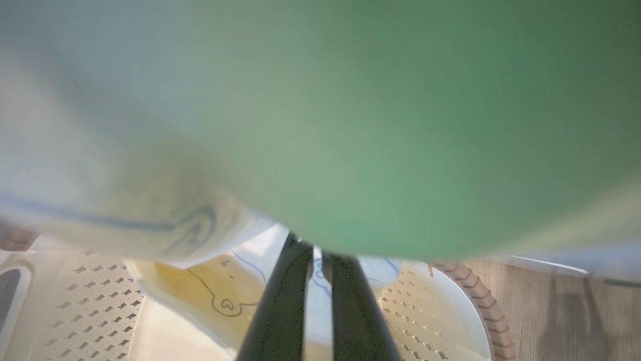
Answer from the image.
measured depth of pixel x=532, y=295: 31.2cm.
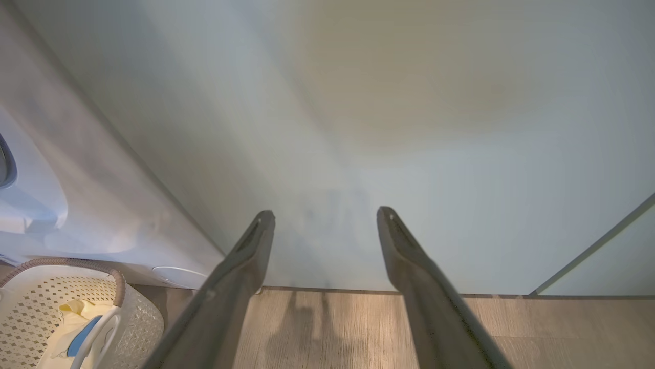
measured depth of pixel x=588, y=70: 12.0cm.
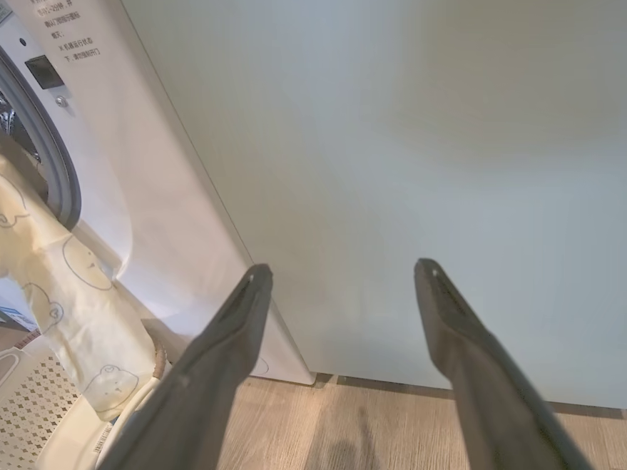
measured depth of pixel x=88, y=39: 21.2cm.
